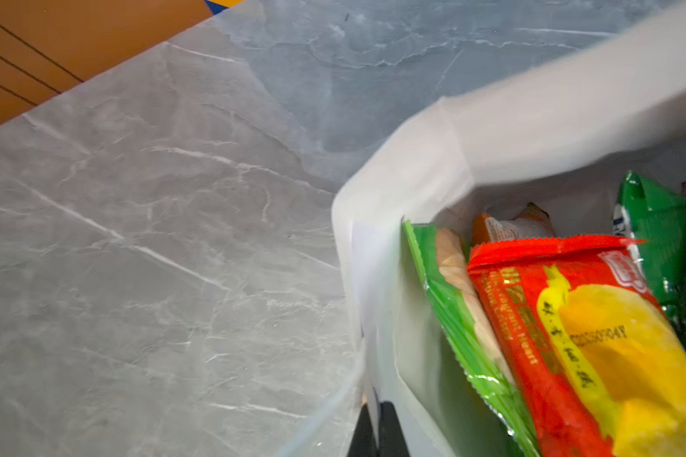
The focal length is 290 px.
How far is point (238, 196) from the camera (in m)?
0.34
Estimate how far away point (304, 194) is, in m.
0.33
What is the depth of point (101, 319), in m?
0.34
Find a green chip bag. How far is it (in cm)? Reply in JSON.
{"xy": [436, 245], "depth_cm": 12.2}
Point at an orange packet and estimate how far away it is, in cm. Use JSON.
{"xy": [643, 452], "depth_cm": 9.2}
